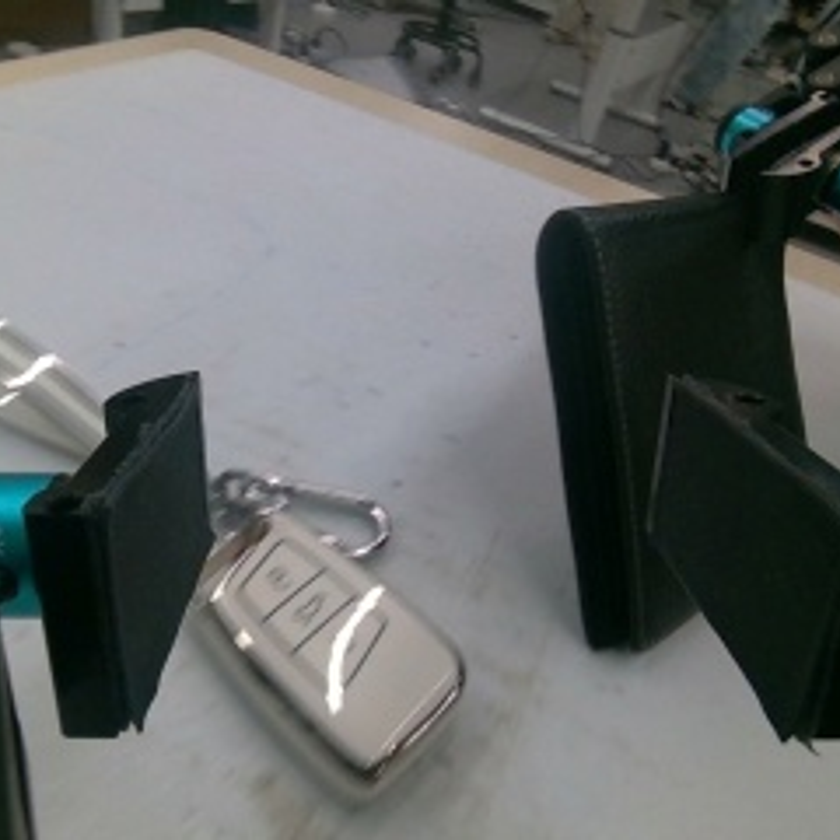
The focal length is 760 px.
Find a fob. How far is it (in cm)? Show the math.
Location: (344, 666)
Edge pixels: (259, 709), (383, 586)
Span in the image = sqrt((383 - 259)**2 + (709 - 586)**2) = 175 px
Actual span ~ 4.0 cm
Depth = focal length * actual span / span in the image = 760 * 4.0 / 175 = 17.4 cm
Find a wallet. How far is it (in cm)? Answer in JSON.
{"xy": [659, 271], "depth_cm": 19.2}
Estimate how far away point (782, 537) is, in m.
0.078
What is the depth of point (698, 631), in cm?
21.5
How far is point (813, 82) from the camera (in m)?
0.224
